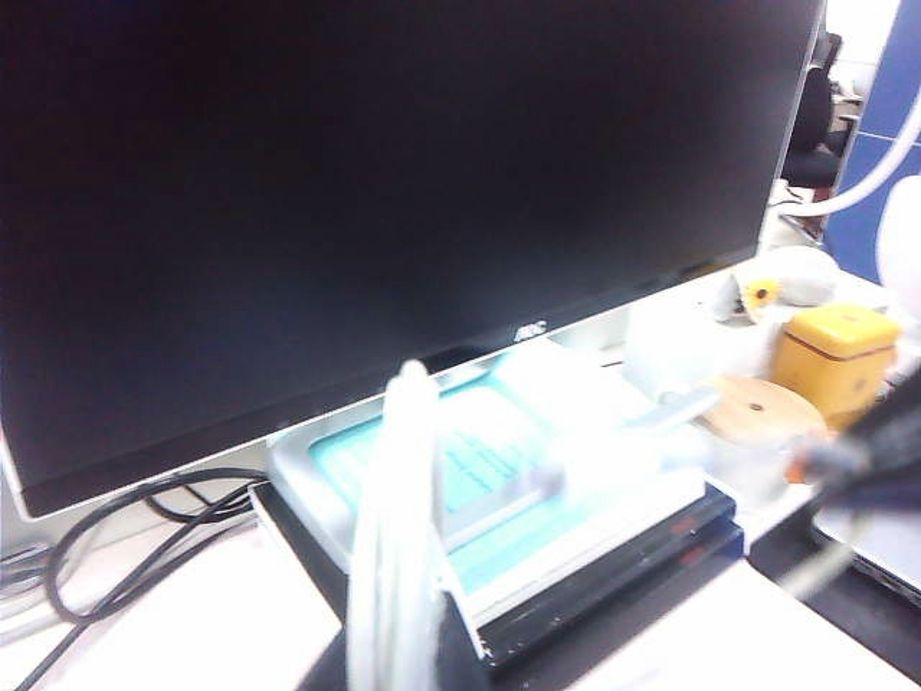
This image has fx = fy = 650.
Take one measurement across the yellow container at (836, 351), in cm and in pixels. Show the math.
True size ~ 9.9 cm
Opposite edges: (783, 335), (880, 382)
Apparent size = sqrt((880 - 783)**2 + (382 - 335)**2) = 108 px
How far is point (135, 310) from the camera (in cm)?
24.4
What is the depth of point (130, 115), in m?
0.215
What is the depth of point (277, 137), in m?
0.248
